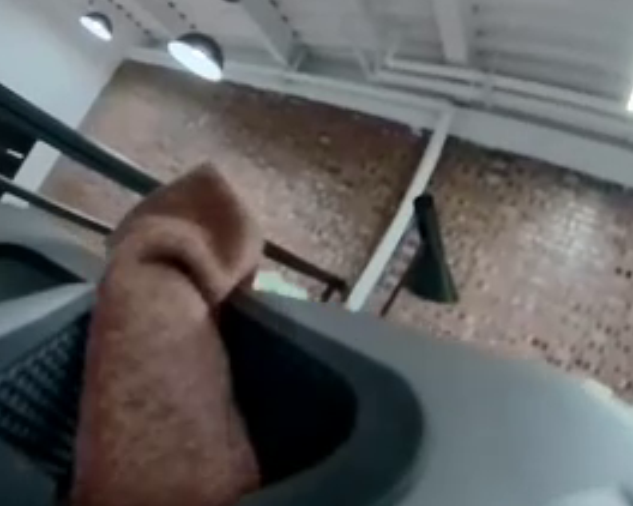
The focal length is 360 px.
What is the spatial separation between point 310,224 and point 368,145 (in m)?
0.848

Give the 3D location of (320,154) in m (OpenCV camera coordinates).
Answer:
(0.060, -0.884, 3.372)

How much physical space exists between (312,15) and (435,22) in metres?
1.175

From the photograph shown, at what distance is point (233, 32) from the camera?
152.56 inches

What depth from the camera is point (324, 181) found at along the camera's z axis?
3306mm

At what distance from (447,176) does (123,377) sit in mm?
3075

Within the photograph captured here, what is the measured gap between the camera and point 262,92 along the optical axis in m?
3.804

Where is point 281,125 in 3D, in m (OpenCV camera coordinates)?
(-0.307, -1.273, 3.604)

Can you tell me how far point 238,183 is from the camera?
11.965ft

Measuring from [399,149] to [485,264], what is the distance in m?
1.117

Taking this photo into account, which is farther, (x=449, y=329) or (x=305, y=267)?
(x=449, y=329)

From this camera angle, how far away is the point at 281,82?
3.701 meters

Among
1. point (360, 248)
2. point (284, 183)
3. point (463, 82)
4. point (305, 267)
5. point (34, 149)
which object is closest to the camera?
point (305, 267)

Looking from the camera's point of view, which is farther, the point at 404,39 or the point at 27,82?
the point at 27,82

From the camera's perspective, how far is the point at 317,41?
341.7 centimetres

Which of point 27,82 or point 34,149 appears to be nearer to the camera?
point 27,82

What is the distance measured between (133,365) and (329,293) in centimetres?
279.3

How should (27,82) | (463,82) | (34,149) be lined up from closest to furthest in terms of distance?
1. (463,82)
2. (27,82)
3. (34,149)

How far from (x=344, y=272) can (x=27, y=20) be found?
5541mm

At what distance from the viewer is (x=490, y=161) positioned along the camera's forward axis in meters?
2.803

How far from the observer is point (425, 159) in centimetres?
286.8

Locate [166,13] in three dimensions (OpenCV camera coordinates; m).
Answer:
(-1.865, -3.197, 3.842)

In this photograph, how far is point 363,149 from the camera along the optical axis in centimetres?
322.9
